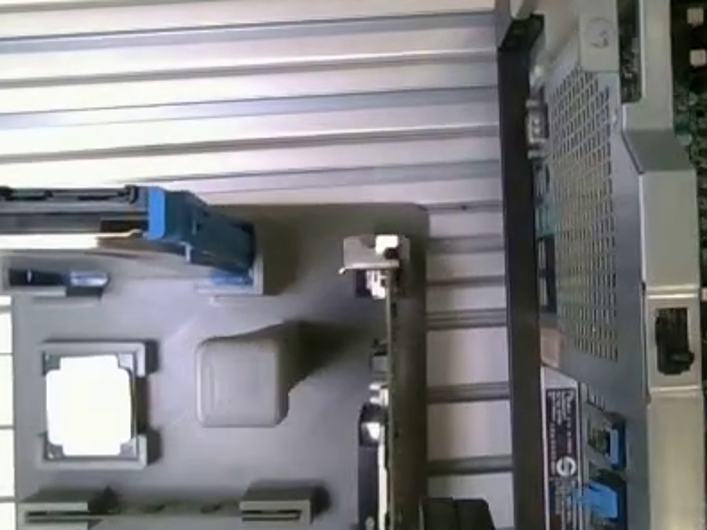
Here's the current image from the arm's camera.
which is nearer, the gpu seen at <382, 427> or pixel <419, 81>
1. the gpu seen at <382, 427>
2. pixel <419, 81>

1

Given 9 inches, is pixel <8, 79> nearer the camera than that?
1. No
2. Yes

1

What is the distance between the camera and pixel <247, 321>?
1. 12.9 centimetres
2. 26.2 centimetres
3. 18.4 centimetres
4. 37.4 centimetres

4

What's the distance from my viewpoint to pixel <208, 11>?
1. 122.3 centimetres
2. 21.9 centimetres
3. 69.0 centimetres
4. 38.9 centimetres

4

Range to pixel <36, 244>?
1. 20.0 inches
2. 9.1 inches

2

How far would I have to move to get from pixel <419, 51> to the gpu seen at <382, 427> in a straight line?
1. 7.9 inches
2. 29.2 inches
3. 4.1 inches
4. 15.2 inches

1

